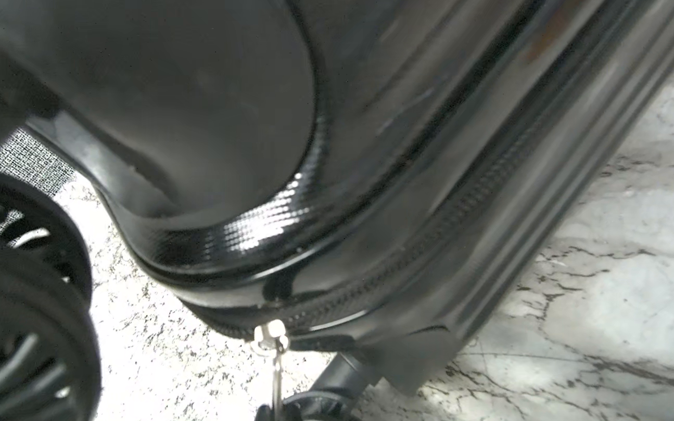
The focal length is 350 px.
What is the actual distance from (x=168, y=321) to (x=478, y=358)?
0.759 feet

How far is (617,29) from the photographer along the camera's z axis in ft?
0.322

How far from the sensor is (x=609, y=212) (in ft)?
0.623

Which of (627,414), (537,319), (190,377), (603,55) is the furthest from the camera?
(190,377)

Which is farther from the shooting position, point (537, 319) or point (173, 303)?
point (173, 303)

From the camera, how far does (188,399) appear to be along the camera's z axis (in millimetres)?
224

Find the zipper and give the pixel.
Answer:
(437, 240)

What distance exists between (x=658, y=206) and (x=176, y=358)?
0.293 metres

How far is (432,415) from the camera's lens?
169 millimetres

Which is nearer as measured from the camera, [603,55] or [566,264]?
[603,55]

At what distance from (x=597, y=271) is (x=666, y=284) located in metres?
0.021

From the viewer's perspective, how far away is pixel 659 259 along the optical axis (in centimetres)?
17.3

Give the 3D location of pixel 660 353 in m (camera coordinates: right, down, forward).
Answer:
(0.121, 0.052, 0.155)

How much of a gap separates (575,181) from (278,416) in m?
0.113

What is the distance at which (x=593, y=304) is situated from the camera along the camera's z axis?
172mm

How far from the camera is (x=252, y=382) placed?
8.38 inches

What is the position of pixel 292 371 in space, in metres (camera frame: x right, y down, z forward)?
(-0.028, 0.091, 0.206)

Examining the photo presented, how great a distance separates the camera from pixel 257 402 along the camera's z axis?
20.4cm
